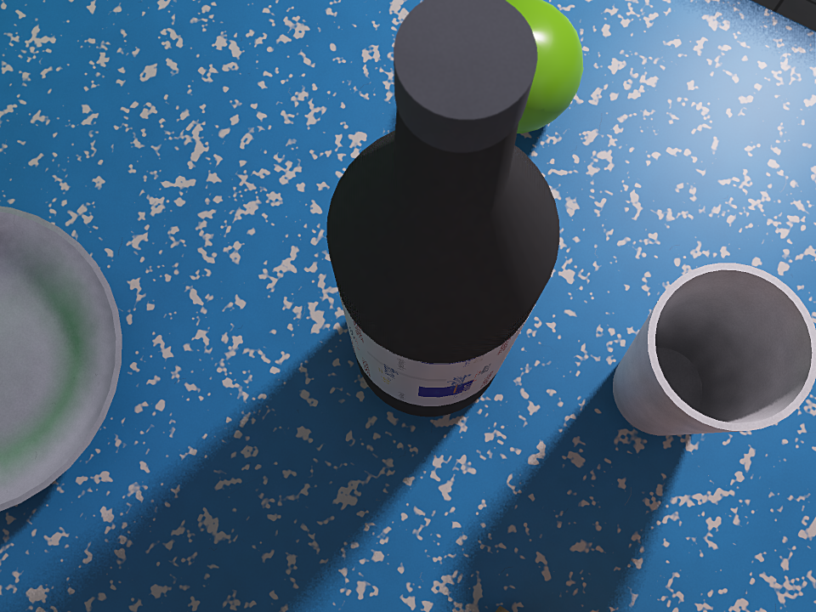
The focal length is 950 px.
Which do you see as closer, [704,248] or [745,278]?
[745,278]

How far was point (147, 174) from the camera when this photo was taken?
1.678 ft

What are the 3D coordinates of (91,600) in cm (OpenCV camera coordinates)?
(-15.3, 14.2, 45.9)

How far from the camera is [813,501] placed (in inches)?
18.57

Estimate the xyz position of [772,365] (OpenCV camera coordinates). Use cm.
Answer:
(15.6, 2.6, 40.8)

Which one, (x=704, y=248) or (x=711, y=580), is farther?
(x=704, y=248)

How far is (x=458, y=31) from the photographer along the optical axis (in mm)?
199

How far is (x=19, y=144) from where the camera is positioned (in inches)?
20.28

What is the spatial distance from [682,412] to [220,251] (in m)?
0.253

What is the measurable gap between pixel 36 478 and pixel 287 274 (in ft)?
0.517

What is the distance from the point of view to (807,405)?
1.585 feet

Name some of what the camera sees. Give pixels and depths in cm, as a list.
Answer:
- cup (718, 355): 45.6 cm

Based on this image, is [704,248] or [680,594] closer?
[680,594]

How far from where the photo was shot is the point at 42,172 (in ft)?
1.678

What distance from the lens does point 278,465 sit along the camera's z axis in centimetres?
47.5

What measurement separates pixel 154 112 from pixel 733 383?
0.333 metres

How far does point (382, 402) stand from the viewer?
0.483 m

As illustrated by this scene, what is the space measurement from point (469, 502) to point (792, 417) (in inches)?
6.68
